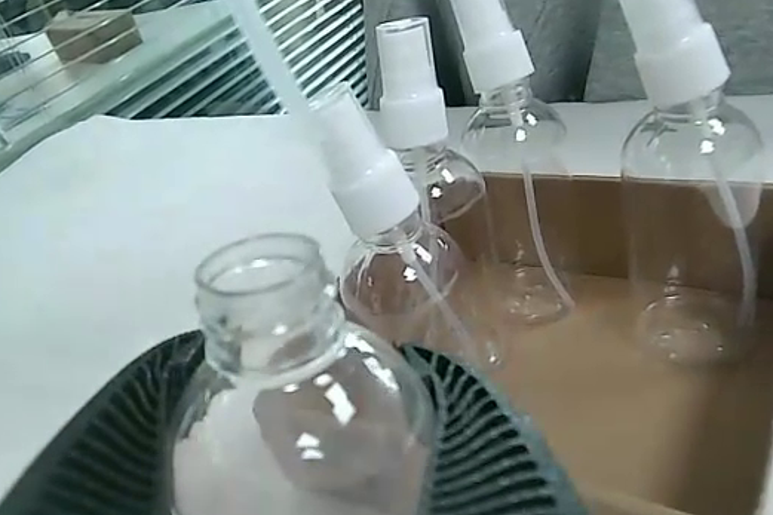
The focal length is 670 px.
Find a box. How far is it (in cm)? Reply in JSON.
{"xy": [94, 36], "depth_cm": 90.8}
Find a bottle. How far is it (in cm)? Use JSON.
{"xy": [690, 165], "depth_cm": 21.0}
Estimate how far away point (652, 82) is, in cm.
20.0
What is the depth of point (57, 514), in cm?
8.1
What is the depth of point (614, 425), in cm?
24.3
